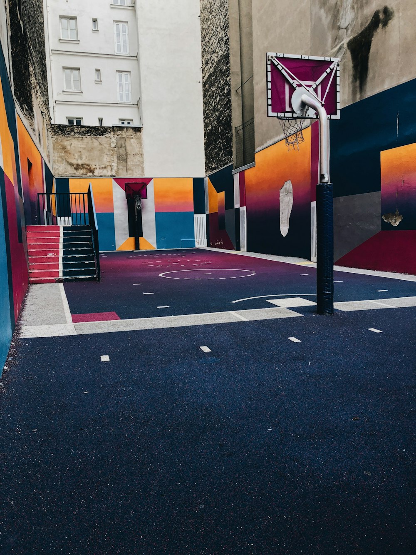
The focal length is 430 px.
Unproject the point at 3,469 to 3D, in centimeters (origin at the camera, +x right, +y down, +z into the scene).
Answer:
(-110, 103, 229)

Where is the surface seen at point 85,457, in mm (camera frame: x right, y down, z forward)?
(-686, 1009, 2404)

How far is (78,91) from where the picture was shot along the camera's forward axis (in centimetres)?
2353

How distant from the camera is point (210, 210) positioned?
2209cm

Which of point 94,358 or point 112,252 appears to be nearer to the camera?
point 94,358

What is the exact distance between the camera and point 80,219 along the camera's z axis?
757 inches

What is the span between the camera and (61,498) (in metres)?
2.03

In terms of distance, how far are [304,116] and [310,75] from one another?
0.59 meters

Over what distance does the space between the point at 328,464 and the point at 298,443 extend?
26 centimetres

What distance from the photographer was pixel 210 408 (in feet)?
9.90

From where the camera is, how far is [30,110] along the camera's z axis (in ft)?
40.7

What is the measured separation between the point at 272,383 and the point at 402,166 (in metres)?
7.42

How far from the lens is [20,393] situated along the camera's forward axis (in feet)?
10.9

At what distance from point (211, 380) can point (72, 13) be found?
2522 cm

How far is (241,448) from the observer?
97.6 inches

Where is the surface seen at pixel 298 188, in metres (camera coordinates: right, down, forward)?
(2.80, -2.77, 13.31)

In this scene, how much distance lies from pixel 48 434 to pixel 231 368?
5.48 feet

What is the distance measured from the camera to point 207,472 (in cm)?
224

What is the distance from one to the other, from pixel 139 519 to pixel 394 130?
955 cm

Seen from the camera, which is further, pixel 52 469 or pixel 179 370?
pixel 179 370

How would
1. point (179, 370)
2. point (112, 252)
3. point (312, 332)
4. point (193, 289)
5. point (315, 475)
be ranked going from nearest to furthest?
point (315, 475), point (179, 370), point (312, 332), point (193, 289), point (112, 252)

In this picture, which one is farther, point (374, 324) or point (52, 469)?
point (374, 324)

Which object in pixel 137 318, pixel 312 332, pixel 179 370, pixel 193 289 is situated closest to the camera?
pixel 179 370
